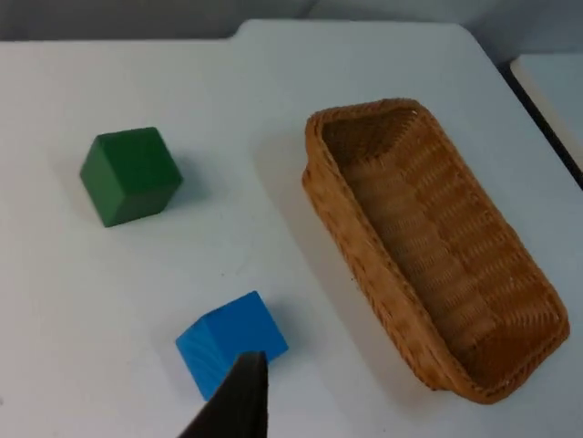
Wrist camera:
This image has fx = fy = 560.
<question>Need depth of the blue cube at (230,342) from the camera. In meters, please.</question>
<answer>0.370 meters</answer>
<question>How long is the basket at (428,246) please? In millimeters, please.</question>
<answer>298 millimeters</answer>
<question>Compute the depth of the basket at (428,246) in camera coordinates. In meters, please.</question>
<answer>0.603 meters</answer>
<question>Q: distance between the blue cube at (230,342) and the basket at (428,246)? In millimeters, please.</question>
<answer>304 millimeters</answer>
